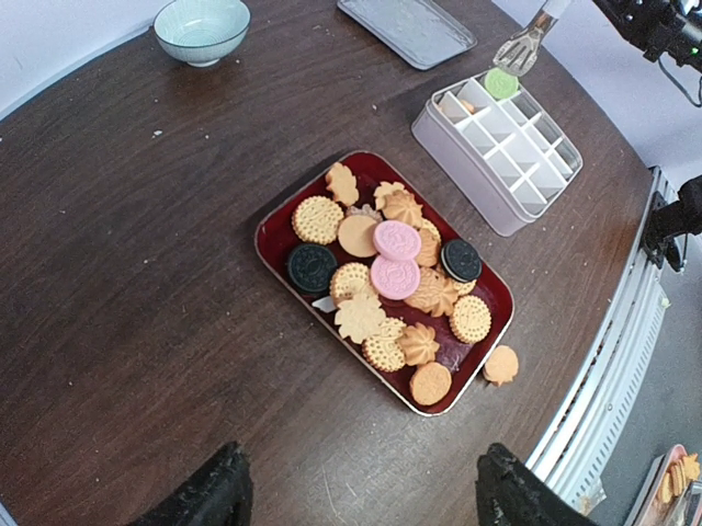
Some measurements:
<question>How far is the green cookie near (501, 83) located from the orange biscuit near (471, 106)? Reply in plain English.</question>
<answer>About 5 centimetres, straight-line.</answer>
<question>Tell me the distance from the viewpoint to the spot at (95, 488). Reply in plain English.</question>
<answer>Somewhere near 22 centimetres.</answer>
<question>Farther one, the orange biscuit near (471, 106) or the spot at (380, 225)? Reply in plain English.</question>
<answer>Farther: the orange biscuit near (471, 106)</answer>
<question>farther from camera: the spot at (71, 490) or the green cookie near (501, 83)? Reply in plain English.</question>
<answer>The green cookie near (501, 83) is deeper.</answer>
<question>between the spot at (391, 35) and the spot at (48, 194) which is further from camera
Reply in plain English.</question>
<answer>The more distant is the spot at (391, 35).</answer>
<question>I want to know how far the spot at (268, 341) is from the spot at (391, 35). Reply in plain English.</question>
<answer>Around 46 centimetres, point to point.</answer>
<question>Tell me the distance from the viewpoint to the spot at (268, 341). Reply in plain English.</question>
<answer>It's roughly 31 centimetres from the lens.</answer>
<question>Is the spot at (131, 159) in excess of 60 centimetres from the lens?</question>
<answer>no</answer>
